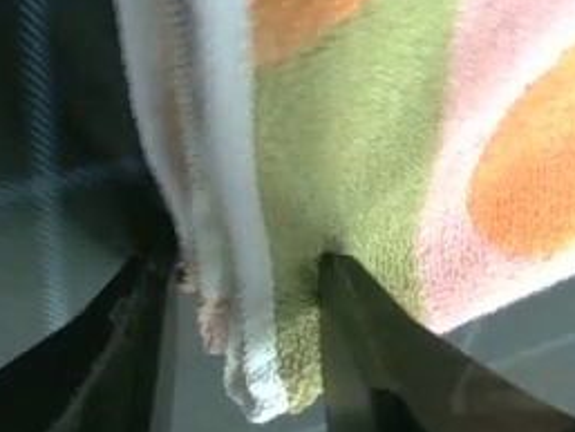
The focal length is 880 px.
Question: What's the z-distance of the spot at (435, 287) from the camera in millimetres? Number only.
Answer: 165

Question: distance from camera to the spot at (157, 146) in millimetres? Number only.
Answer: 120

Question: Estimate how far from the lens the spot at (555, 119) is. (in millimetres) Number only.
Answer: 149

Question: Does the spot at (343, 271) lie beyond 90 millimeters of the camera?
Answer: Yes

